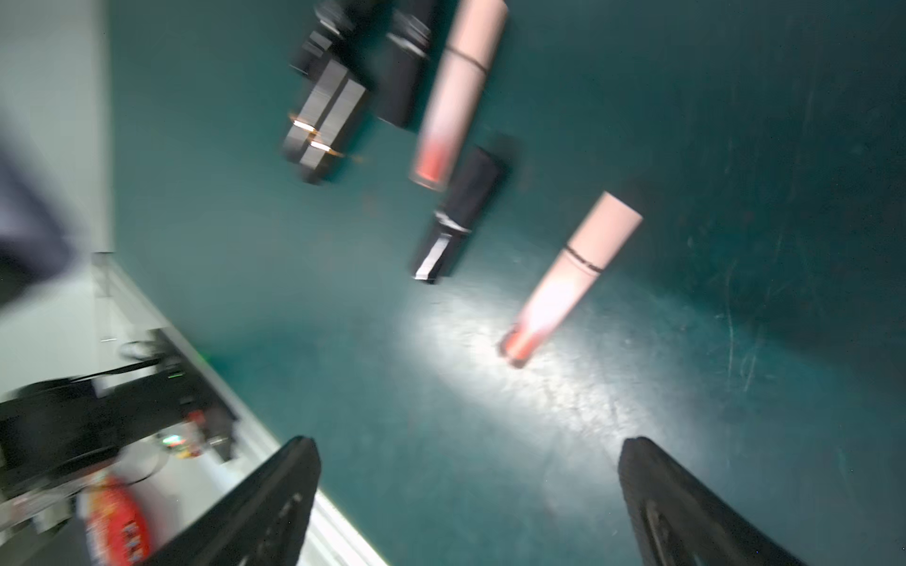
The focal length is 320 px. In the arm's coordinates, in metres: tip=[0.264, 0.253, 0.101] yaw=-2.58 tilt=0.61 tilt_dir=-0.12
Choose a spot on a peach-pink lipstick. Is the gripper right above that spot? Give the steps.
Peach-pink lipstick: at (569, 279)
Spot straight below the gripper: (542, 363)
Error right in the picture ≈ 0.015 m
Error up in the picture ≈ 0.044 m
Picture right, in the arm's axes = (cos(yaw), sin(yaw)) = (cos(-2.58), sin(-2.58)) = (-0.846, -0.533)
Picture up, in the arm's axes = (-sin(yaw), cos(yaw)) = (0.533, -0.846)
Move = error right × picture right + error up × picture up = 0.015 × (-0.846, -0.533) + 0.044 × (0.533, -0.846) = (0.011, -0.045) m
Target = tip + move = (0.264, 0.253) + (0.011, -0.045) = (0.275, 0.208) m
Distance to move = √(0.011² + (-0.045)²) = 0.046 m
Lined up (within 0.02 m)? 0.046 ≥ 0.02, so no
